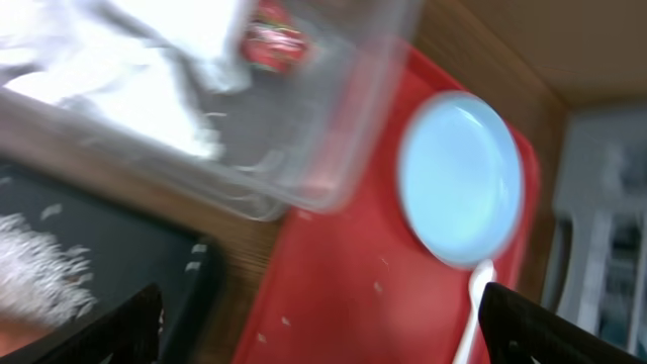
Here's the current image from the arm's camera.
**Question:** Is the red tray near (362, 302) leftward or rightward of the gripper?
**Answer:** right

**Question:** Along the line the hand is pointing, how far ahead of the fingertips does the spoon lie? I need it in inches. Roughly is fine. Number only.
**Answer:** 9

**Question:** Does pointing the jaws straight at the red tray require an upward or a downward shift in the gripper camera image?
**Answer:** down

